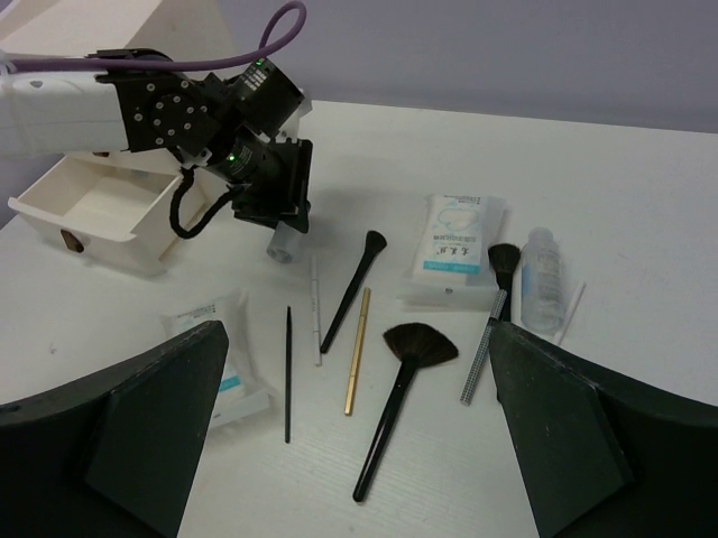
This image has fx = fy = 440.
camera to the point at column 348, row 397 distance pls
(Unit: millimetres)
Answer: ~450 mm
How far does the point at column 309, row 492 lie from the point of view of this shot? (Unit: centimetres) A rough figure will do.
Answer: ~41 cm
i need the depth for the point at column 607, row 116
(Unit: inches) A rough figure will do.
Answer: ~26 in
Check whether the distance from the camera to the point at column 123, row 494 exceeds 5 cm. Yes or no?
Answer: yes
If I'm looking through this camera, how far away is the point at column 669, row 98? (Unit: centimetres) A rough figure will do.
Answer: ~60 cm
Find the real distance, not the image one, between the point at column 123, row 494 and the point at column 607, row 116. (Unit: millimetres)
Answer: ~756 mm
